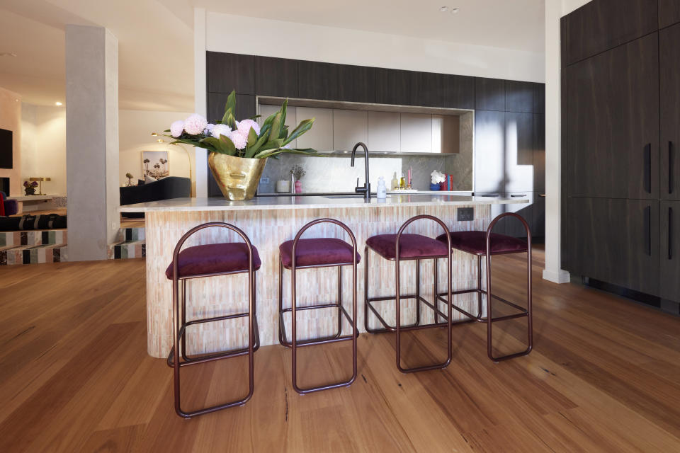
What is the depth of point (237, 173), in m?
1.921
